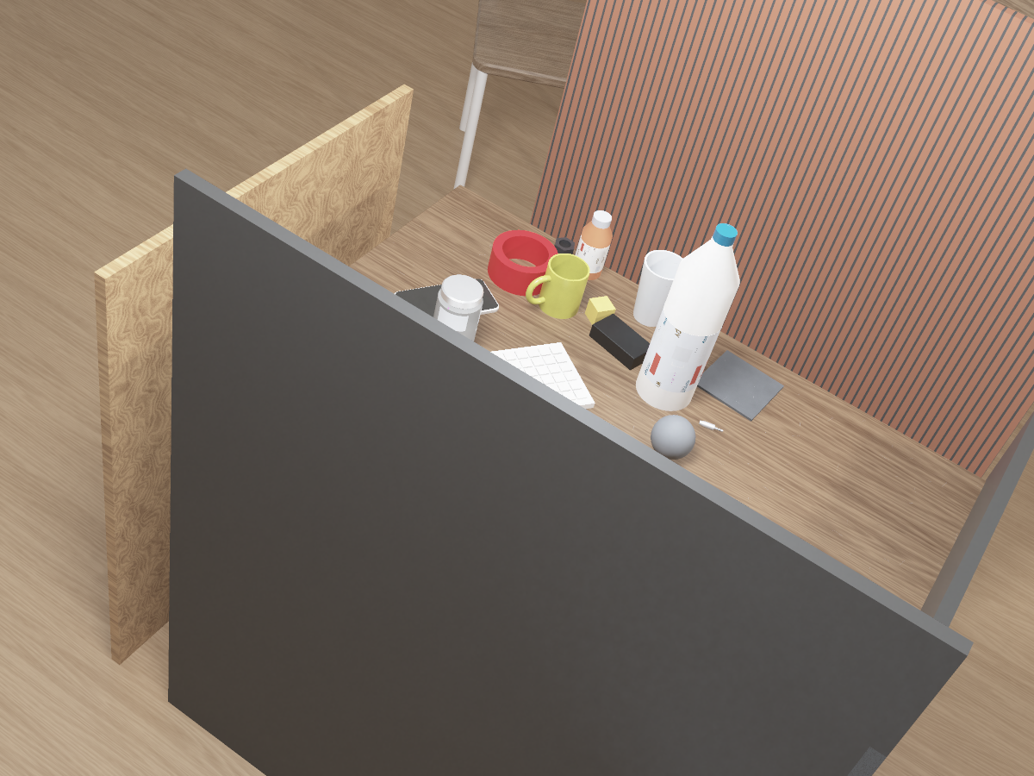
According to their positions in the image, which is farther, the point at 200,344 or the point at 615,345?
the point at 615,345

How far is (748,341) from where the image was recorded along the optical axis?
2.50m

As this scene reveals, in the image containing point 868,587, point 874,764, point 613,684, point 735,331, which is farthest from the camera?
point 735,331

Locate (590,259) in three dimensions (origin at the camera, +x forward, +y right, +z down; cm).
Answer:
(206.4, 11.9, -20.7)

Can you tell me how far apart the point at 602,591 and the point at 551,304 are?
635 mm

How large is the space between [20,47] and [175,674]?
219.1 centimetres

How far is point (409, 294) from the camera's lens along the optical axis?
1970 mm

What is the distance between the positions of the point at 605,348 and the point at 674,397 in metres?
0.15

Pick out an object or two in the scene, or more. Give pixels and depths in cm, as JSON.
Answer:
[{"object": "nut", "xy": [564, 246], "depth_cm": 213.8}, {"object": "bottle", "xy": [595, 242], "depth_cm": 203.9}]

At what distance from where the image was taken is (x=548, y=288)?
198.5 cm

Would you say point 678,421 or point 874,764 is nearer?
point 874,764

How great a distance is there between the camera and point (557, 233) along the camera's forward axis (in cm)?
262.2

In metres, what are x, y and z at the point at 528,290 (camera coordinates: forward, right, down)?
(1.967, 0.018, -0.151)

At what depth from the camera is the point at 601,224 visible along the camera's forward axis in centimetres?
202.5

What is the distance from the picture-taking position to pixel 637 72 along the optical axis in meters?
2.32

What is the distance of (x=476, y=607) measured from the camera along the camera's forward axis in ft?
5.36

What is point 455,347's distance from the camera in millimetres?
1394

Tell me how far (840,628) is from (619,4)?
134.3 cm
